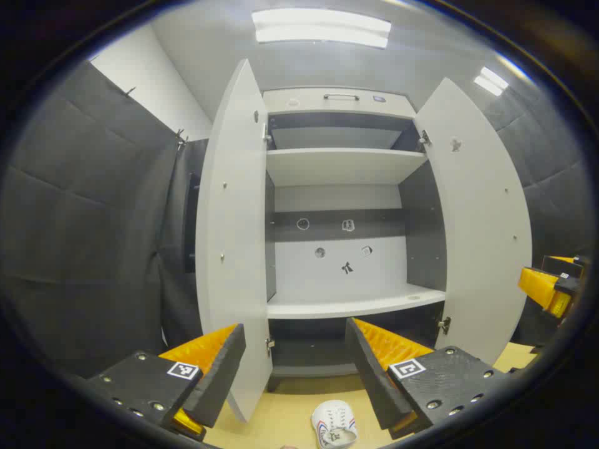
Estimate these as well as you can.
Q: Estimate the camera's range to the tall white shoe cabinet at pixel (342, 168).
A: 0.667 m
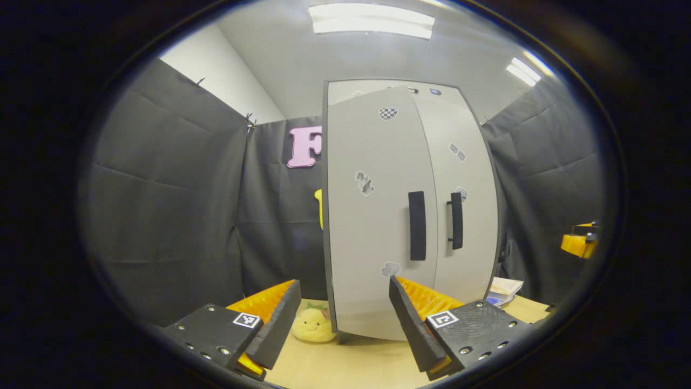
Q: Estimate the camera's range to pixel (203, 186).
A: 0.732 m
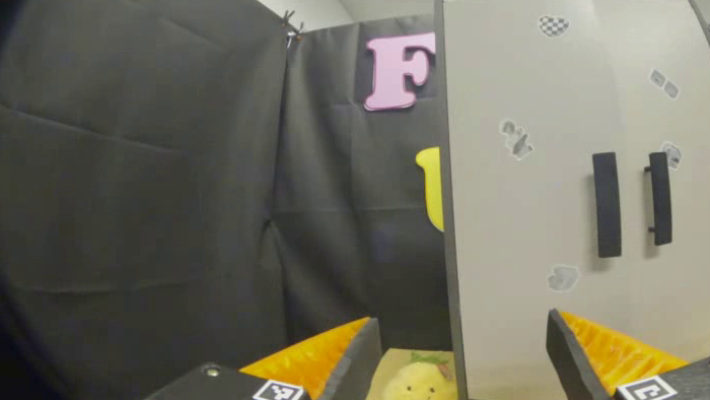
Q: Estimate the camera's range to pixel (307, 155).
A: 1.159 m
